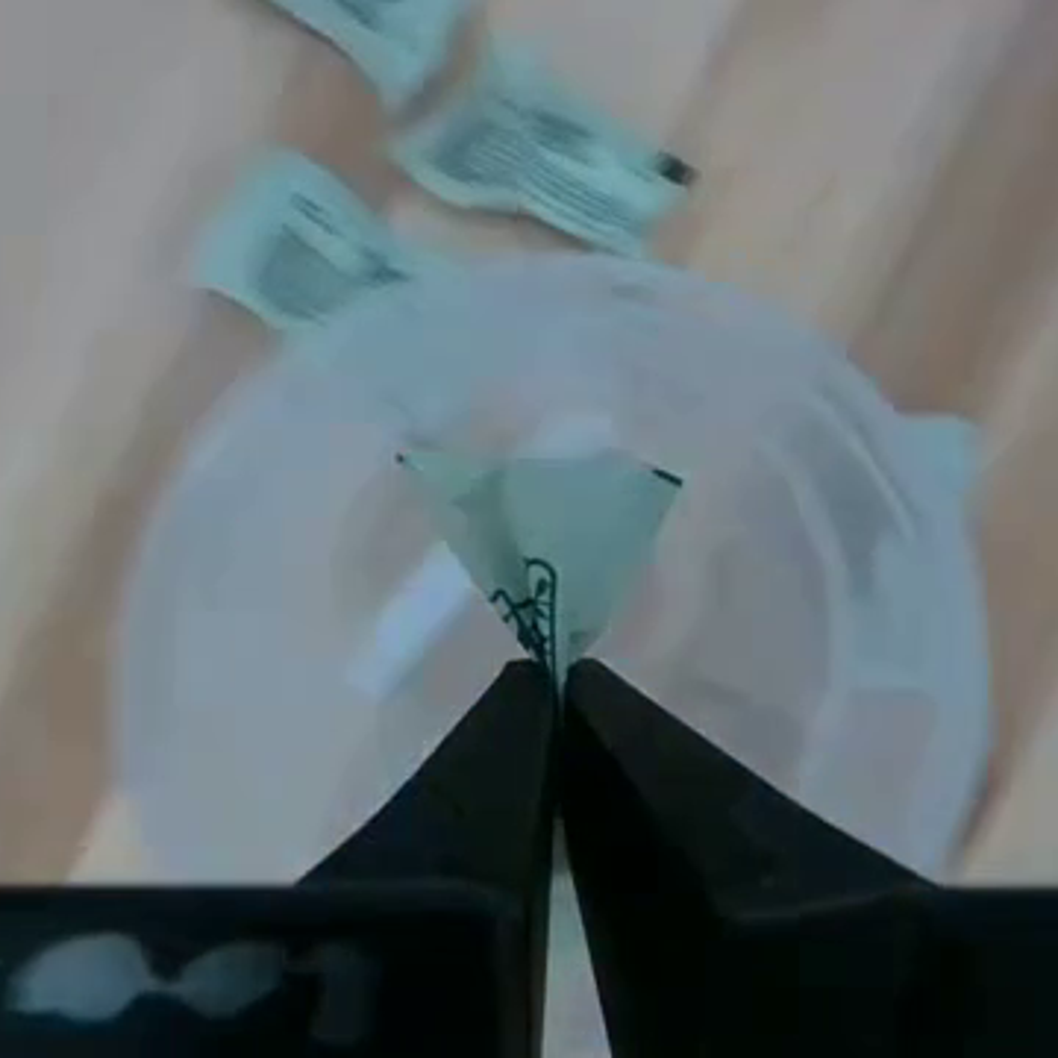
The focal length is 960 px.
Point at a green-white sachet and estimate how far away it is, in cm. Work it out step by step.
Position in the image: (518, 151)
Edges: (450, 102), (645, 239)
Span in the image = √((645 - 450)² + (239 - 102)²) = 238 px
Real span ≈ 4.7 cm
Distance from the camera = focal length · real span / span in the image = 960 · 4.7 / 238 = 19.0 cm
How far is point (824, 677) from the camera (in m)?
0.205
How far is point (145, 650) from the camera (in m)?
0.200
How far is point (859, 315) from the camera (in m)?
0.196
